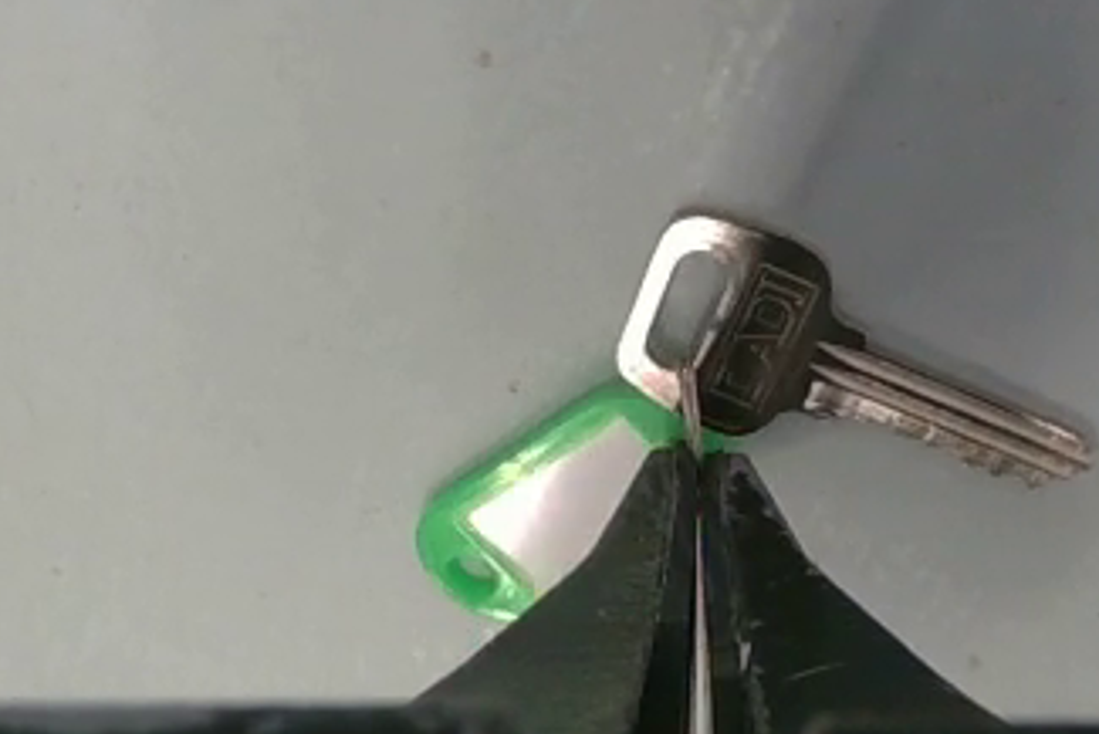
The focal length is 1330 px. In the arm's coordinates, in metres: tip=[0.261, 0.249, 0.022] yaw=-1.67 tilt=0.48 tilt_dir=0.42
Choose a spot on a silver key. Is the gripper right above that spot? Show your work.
Silver key: pixel (776, 350)
Spot straight below the gripper: (722, 429)
Offset right in the image ≈ 0.008 m
Offset up in the image ≈ 0.014 m
Image right, in the arm's axes = (cos(yaw), sin(yaw)) = (cos(-1.67), sin(-1.67)) = (-0.099, -0.995)
Image up, in the arm's axes = (-sin(yaw), cos(yaw)) = (0.995, -0.099)
Move = offset right × image right + offset up × image up = 0.008 × (-0.099, -0.995) + 0.014 × (0.995, -0.099) = (0.013, -0.009) m
Target = tip + move = (0.261, 0.249) + (0.013, -0.009) = (0.274, 0.240) m
Distance to move = √(0.013² + (-0.009)²) = 0.016 m
Lined up (within 0.02 m)? 0.016 < 0.02, so yes
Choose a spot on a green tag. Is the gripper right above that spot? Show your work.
Green tag: pixel (529, 512)
Spot straight below the gripper: (722, 429)
Offset right in the image ≈ -0.025 m
Offset up in the image ≈ -0.016 m
Image right, in the arm's axes = (cos(yaw), sin(yaw)) = (cos(-1.67), sin(-1.67)) = (-0.099, -0.995)
Image up, in the arm's axes = (-sin(yaw), cos(yaw)) = (0.995, -0.099)
Move = offset right × image right + offset up × image up = -0.025 × (-0.099, -0.995) + (-0.016) × (0.995, -0.099) = (-0.013, 0.026) m
Target = tip + move = (0.261, 0.249) + (-0.013, 0.026) = (0.248, 0.275) m
Distance to move = √((-0.013)² + 0.026²) = 0.029 m
Lined up (within 0.02 m)? 0.029 ≥ 0.02, so no
